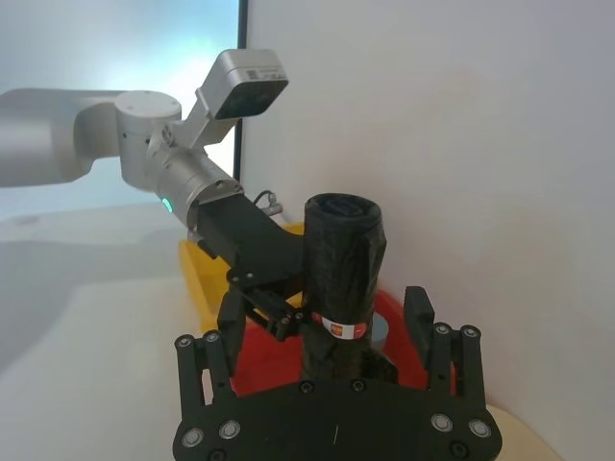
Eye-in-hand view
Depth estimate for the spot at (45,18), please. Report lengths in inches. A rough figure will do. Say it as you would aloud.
Twenty-nine inches.
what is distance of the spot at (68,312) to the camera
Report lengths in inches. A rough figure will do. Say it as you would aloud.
Twenty inches.
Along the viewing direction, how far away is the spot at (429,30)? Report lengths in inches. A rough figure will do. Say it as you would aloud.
Fifteen inches.
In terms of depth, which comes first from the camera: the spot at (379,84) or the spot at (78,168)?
The spot at (78,168).
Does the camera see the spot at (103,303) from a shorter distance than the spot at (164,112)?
Nope.
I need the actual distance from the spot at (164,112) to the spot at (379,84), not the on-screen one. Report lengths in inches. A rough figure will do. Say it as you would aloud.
Eleven inches.
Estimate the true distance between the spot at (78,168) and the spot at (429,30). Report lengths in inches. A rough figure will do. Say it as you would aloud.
Fourteen inches.
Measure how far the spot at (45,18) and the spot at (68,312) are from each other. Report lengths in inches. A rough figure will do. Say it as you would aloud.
Twenty-three inches.
